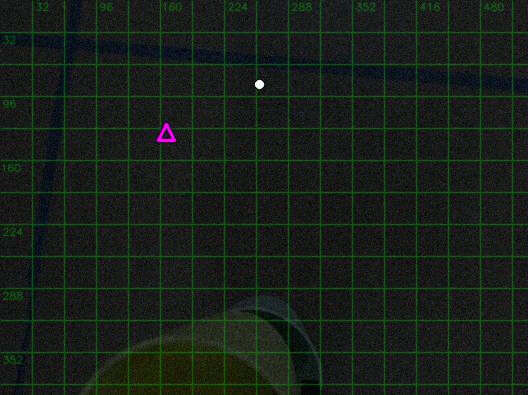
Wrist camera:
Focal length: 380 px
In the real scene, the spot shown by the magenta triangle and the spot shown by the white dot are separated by 8 cm, point to point.
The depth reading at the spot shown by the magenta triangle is 31 cm.
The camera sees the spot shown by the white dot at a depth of 30 cm.
